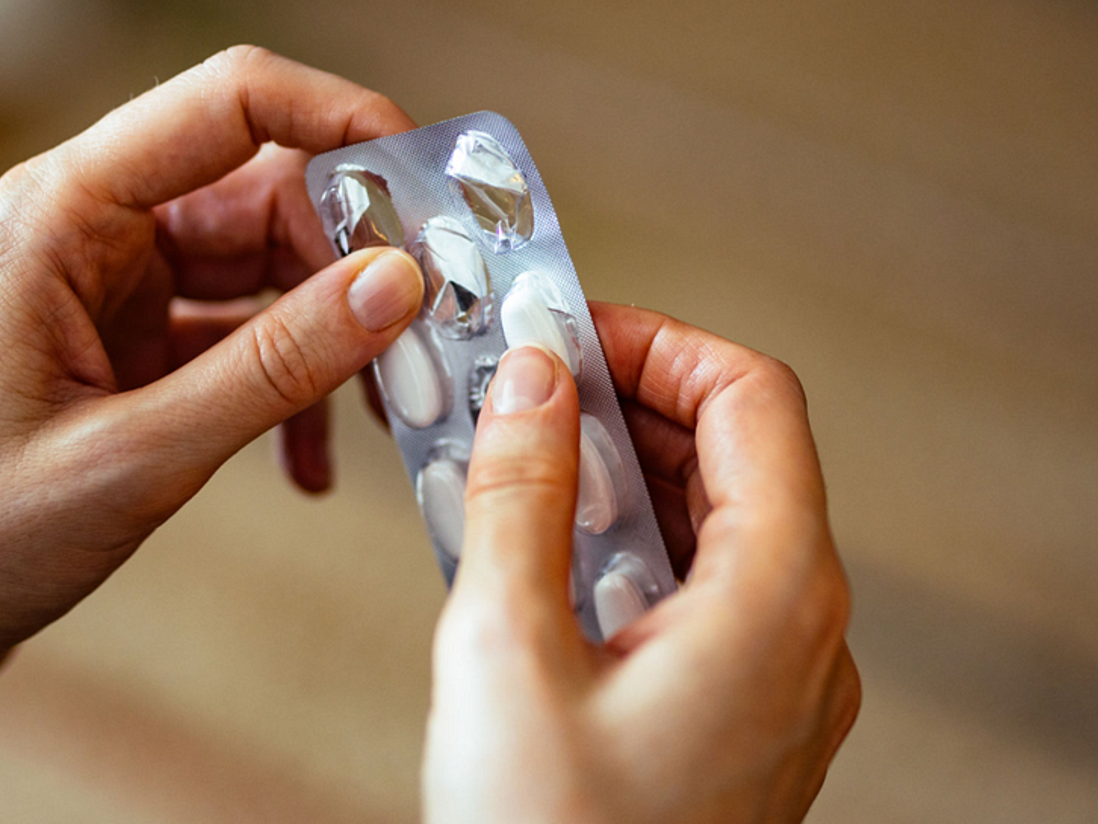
1. Estimate, in the real 3D scene, the distance from the spot at [37, 504] to the pill in blister pocket at pixel [598, 480].
8.9 cm
2. How far does the pill in blister pocket at pixel [598, 480] lie from the point of view of this shot?
21.1 cm
3. What's the camera's distance to the blister pack at pixel [478, 321]?
22.1 cm
4. camera to the spot at [260, 266] distance pls
28.9 cm
5. Of the spot at [763, 443] and the spot at [424, 345], which is a longer way from the camera?
the spot at [424, 345]
6. How much distance lies between the spot at [424, 345] and the blister pack at pixel [478, 321], point to point?
1.1 cm
7. Depth to the spot at [37, 504], please.
21.1 cm
